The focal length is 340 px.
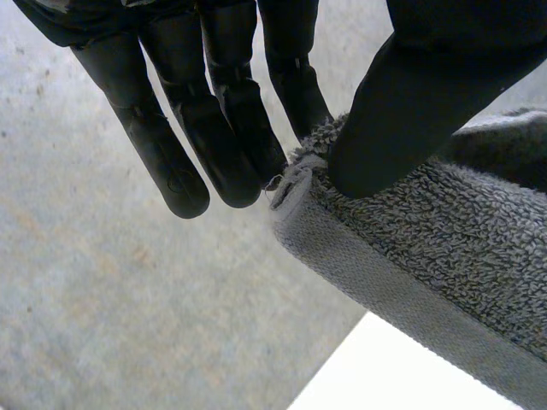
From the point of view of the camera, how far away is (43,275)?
1.946 ft

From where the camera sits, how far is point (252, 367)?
643 millimetres

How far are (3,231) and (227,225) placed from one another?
0.396 metres

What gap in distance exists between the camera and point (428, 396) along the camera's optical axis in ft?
1.326

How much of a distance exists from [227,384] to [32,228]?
459 mm

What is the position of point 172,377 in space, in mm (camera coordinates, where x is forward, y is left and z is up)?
(612, 188, -313)

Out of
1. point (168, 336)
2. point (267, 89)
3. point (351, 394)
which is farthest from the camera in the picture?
point (267, 89)

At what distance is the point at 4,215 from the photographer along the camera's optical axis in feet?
1.951

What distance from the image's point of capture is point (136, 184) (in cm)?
65.0

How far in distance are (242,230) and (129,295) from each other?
0.242 meters

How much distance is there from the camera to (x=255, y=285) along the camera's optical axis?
668mm

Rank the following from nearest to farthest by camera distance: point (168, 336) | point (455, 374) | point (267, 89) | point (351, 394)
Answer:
point (455, 374) < point (351, 394) < point (168, 336) < point (267, 89)

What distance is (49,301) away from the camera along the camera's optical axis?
0.589 meters

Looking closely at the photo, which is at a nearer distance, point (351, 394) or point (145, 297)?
point (351, 394)

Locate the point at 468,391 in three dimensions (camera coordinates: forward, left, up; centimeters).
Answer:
(36.8, -21.5, -20.4)

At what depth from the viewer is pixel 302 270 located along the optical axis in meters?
0.694

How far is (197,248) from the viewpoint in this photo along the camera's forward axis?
655mm

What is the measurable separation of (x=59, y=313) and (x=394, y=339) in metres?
0.581

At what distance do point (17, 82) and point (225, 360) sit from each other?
0.661 meters

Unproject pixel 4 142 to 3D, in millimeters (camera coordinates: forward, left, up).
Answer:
(612, 497, 121)

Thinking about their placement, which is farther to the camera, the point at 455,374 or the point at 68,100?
the point at 68,100

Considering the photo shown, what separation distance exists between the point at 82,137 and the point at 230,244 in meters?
0.353
